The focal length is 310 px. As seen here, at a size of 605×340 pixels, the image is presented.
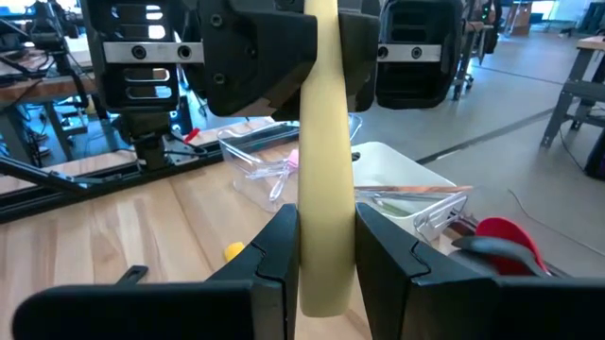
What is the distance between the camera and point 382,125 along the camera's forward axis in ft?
10.129

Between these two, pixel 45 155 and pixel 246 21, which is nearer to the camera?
pixel 246 21

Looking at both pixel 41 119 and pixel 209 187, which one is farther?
pixel 41 119

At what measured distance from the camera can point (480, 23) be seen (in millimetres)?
3306

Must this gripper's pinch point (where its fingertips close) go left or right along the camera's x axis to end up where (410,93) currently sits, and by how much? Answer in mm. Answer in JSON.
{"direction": "right", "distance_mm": 55}

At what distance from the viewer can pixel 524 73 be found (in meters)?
4.149

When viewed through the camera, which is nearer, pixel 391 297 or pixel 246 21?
pixel 391 297

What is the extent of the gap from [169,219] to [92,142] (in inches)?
91.86

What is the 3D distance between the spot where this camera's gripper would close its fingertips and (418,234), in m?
0.268

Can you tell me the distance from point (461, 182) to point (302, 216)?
7.767 feet

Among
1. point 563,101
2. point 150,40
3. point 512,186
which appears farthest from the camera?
point 563,101

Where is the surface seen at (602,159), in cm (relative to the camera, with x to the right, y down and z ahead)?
(211.2, -5.4, 212.7)

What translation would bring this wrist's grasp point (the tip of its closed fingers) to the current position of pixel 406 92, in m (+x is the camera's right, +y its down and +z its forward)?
(0.052, -0.063, 0.072)

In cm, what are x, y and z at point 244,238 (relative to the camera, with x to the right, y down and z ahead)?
(-8.6, 11.0, 47.4)

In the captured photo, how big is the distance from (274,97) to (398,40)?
3.65 inches

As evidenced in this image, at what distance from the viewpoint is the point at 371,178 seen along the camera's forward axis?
583 mm

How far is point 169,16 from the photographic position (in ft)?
0.487

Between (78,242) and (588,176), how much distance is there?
9.813 feet

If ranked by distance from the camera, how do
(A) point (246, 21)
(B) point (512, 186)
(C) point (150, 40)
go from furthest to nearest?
(B) point (512, 186), (C) point (150, 40), (A) point (246, 21)

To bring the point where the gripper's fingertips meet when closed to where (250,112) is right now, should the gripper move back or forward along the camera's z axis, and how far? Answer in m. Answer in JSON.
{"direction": "forward", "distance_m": 0.030}

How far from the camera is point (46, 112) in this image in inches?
100.29

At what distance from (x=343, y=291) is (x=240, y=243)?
382 millimetres

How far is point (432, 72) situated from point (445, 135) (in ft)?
9.682

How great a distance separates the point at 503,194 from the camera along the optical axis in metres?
2.044

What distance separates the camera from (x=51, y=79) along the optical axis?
1263 mm

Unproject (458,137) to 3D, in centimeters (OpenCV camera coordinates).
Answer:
(144.6, -27.2, 280.7)

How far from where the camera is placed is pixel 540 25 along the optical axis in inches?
191.79
